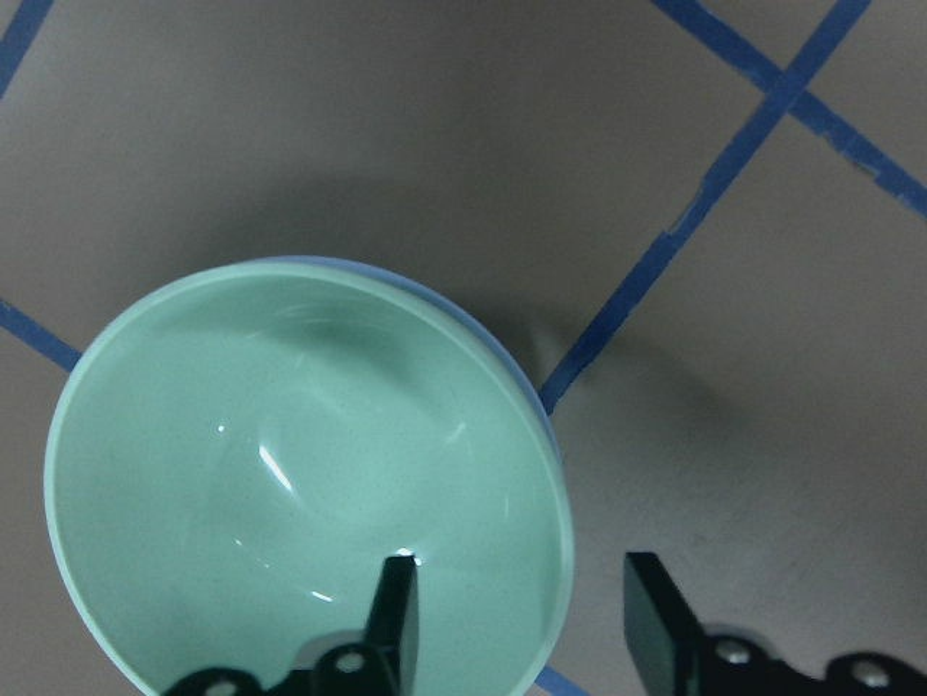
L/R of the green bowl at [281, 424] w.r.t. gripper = Left
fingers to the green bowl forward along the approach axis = 3.8 inches
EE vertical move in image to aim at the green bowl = Up
